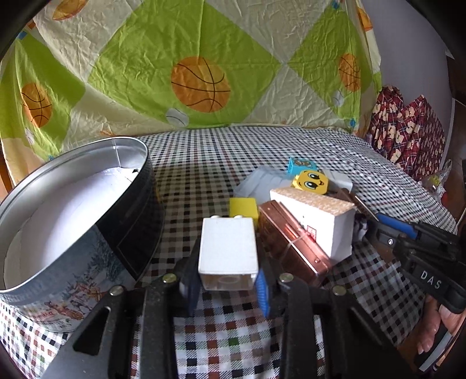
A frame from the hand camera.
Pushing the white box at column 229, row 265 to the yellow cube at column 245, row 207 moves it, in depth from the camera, farther
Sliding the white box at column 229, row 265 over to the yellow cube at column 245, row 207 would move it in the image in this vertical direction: up.
